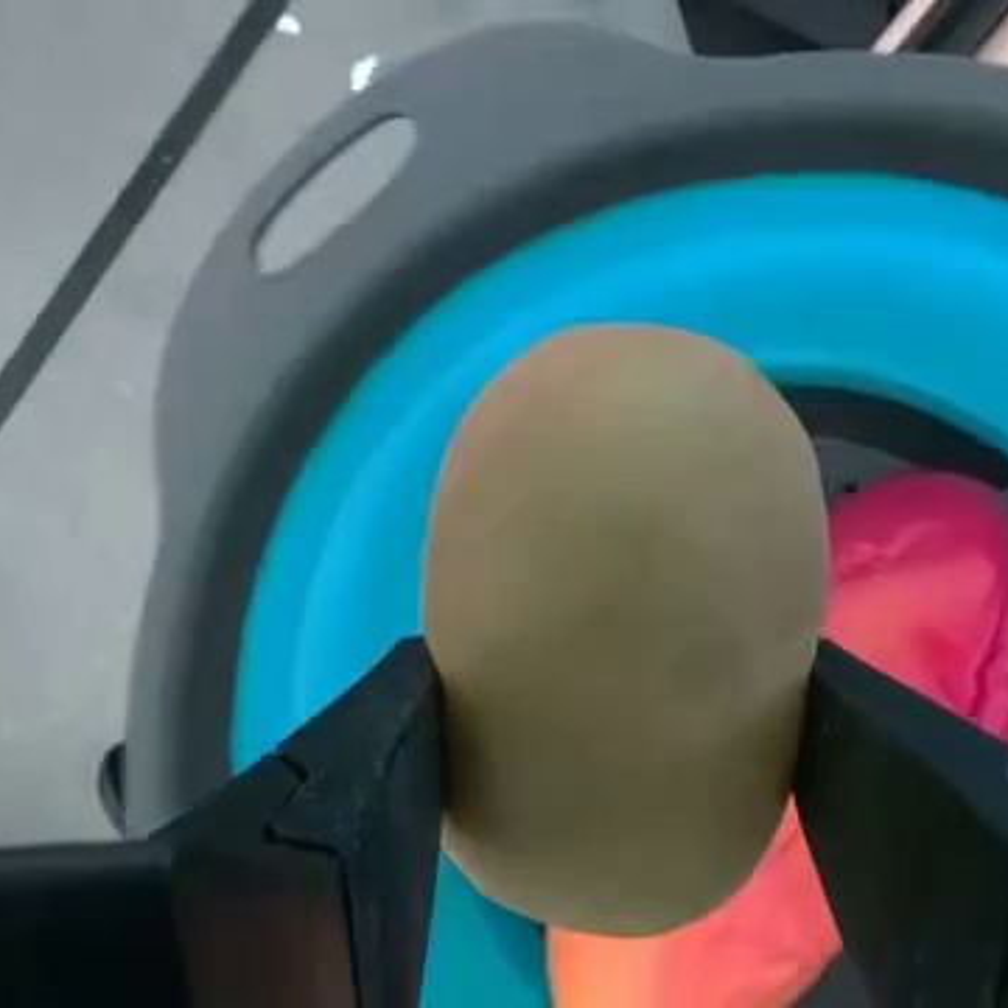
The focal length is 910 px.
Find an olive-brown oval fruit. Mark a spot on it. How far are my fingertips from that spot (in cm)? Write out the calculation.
Where the fingertips would meet: at (620, 672), depth ≈ 11.0 cm
Olive-brown oval fruit: at (620, 606), depth ≈ 8.9 cm
Forward = object depth - fingertip depth = 8.9 - 11.0 = -2.1 cm
Right of the fingertips ≈ -0.2 cm
Down from the fingertips ≈ -1.0 cm
Straight-line distance = √(forward² + right² + down²) = √((-2.1)² + (-0.2)² + (-1.0)²) = 2.3 cm
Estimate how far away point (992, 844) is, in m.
0.06
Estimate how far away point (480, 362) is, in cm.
16.1
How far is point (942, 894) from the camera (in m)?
0.07
